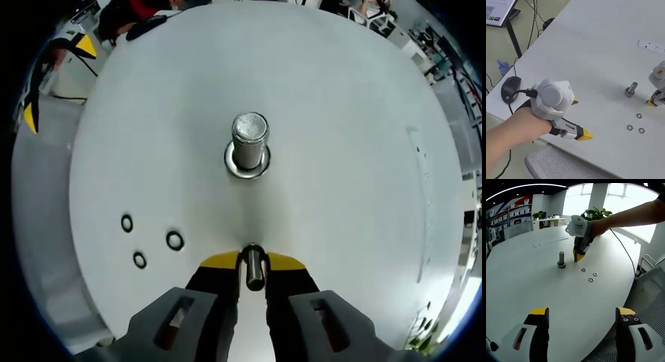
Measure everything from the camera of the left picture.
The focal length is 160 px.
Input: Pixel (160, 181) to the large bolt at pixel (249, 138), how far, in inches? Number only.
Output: 4.1
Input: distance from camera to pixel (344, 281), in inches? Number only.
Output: 4.9
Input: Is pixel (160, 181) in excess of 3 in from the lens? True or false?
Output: true
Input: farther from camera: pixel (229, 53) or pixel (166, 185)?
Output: pixel (229, 53)
